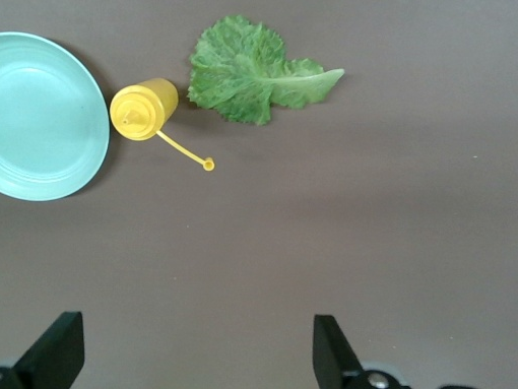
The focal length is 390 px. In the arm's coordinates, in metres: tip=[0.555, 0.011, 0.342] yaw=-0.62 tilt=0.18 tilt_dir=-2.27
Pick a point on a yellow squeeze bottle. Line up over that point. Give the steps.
Yellow squeeze bottle: at (142, 107)
Spot straight below the gripper: (220, 148)
Gap right in the image ≈ -0.060 m
Gap up in the image ≈ 0.069 m
Image right, in the arm's axes = (cos(yaw), sin(yaw)) = (cos(-0.62), sin(-0.62)) = (0.814, -0.581)
Image up, in the arm's axes = (-sin(yaw), cos(yaw)) = (0.581, 0.814)
Move = gap right × image right + gap up × image up = -0.060 × (0.814, -0.581) + 0.069 × (0.581, 0.814) = (-0.009, 0.091) m
Goal = tip + move = (0.555, 0.011) + (-0.009, 0.091) = (0.546, 0.102) m
Distance to move = √((-0.009)² + 0.091²) = 0.091 m
Lined up before moving (within 0.02 m)? 0.091 ≥ 0.02, so no
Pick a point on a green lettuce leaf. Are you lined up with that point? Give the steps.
Green lettuce leaf: at (242, 71)
Spot straight below the gripper: (220, 148)
Gap right in the image ≈ 0.028 m
Gap up in the image ≈ 0.094 m
Image right, in the arm's axes = (cos(yaw), sin(yaw)) = (cos(-0.62), sin(-0.62)) = (0.814, -0.581)
Image up, in the arm's axes = (-sin(yaw), cos(yaw)) = (0.581, 0.814)
Move = gap right × image right + gap up × image up = 0.028 × (0.814, -0.581) + 0.094 × (0.581, 0.814) = (0.077, 0.060) m
Goal = tip + move = (0.555, 0.011) + (0.077, 0.060) = (0.632, 0.071) m
Distance to move = √(0.077² + 0.060²) = 0.098 m
Lined up (within 0.02 m)? 0.098 ≥ 0.02, so no
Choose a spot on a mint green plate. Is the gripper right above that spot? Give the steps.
Mint green plate: at (23, 110)
Spot straight below the gripper: (220, 148)
Gap right in the image ≈ -0.237 m
Gap up in the image ≈ 0.053 m
Image right, in the arm's axes = (cos(yaw), sin(yaw)) = (cos(-0.62), sin(-0.62)) = (0.814, -0.581)
Image up, in the arm's axes = (-sin(yaw), cos(yaw)) = (0.581, 0.814)
Move = gap right × image right + gap up × image up = -0.237 × (0.814, -0.581) + 0.053 × (0.581, 0.814) = (-0.162, 0.181) m
Goal = tip + move = (0.555, 0.011) + (-0.162, 0.181) = (0.393, 0.192) m
Distance to move = √((-0.162)² + 0.181²) = 0.243 m
Lined up (within 0.02 m)? 0.243 ≥ 0.02, so no
